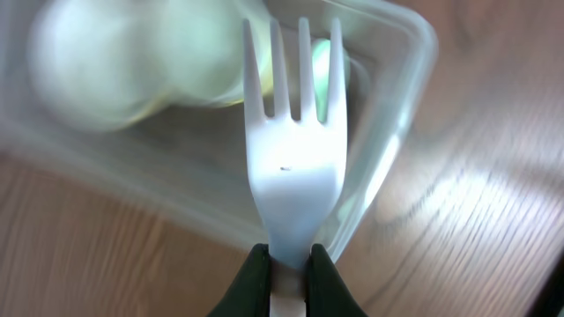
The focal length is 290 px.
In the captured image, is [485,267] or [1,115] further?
[1,115]

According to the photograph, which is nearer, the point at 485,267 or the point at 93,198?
the point at 485,267

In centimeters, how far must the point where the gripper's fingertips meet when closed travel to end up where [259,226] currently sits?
21.5

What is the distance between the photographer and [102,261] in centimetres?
34.0

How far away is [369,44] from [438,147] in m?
0.115

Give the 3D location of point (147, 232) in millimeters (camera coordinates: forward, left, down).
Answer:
(325, 156, 83)

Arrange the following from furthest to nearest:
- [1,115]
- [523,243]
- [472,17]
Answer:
[1,115]
[523,243]
[472,17]

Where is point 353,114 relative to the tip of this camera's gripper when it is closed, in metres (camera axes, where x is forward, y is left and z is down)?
(0.178, -0.068, -0.076)

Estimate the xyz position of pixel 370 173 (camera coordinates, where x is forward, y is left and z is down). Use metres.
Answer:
(0.280, -0.085, 0.014)

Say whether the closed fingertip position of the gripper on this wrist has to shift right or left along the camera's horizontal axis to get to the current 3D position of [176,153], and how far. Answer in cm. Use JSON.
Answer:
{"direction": "left", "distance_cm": 11.3}

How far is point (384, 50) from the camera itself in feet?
0.855

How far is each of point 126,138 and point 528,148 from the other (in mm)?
396

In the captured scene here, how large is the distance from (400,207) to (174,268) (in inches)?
10.16

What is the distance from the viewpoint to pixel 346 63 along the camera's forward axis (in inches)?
10.47

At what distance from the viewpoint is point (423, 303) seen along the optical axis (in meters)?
0.292

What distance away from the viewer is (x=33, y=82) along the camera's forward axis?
31.5 centimetres

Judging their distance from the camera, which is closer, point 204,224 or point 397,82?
point 397,82

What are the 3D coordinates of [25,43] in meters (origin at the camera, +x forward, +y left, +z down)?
(0.310, 0.282, -0.127)

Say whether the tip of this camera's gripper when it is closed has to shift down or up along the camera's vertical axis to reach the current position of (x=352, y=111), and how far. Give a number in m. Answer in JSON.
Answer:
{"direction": "up", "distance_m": 0.079}

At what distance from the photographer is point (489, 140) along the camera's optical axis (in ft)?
0.851

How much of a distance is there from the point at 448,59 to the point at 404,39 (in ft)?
0.139

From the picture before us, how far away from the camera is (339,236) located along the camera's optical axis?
29.4cm

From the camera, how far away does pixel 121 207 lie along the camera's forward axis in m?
0.325

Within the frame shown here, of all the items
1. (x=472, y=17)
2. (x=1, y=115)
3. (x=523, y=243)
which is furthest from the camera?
(x=1, y=115)

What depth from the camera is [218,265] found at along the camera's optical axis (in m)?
0.320

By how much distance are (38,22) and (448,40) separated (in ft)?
1.359

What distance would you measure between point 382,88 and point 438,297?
0.715 ft
